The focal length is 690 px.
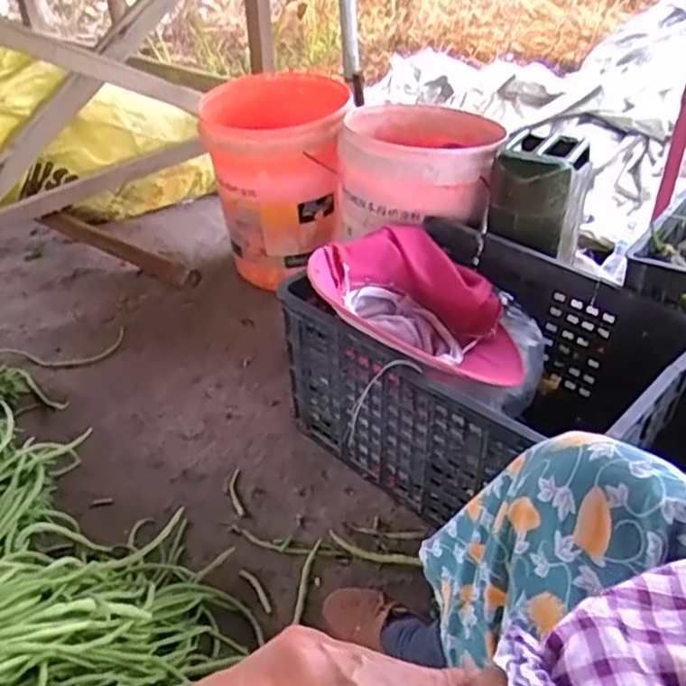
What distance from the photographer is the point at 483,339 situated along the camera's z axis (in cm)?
102.5

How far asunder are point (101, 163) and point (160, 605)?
111.4 cm

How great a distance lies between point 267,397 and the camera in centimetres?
121.8

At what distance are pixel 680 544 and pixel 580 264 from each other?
1.365 m

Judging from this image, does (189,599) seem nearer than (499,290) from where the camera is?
Yes

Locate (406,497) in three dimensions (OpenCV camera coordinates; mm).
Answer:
(91, 221, 981)

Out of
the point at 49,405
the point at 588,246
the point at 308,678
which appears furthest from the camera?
the point at 588,246

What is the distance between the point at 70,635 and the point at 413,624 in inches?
13.93

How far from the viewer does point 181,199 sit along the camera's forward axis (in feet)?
5.943

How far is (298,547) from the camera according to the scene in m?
0.931

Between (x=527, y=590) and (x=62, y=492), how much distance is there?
0.790 m

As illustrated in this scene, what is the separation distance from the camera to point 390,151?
1161 mm

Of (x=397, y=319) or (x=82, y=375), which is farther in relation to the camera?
(x=82, y=375)

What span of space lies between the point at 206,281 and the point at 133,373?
27.3cm

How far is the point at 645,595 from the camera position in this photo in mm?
280

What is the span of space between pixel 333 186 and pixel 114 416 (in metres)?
0.579

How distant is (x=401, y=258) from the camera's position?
1.083 m

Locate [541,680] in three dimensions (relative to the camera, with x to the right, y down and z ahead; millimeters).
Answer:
(71, 122, 247)

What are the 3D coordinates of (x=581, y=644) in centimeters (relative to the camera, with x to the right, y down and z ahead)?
(8.9, 11.2, 25.5)

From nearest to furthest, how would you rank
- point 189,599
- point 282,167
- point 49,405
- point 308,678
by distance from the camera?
point 308,678
point 189,599
point 49,405
point 282,167

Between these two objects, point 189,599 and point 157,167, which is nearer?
point 189,599

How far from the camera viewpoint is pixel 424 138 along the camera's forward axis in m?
1.397

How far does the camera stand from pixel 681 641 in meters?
0.264
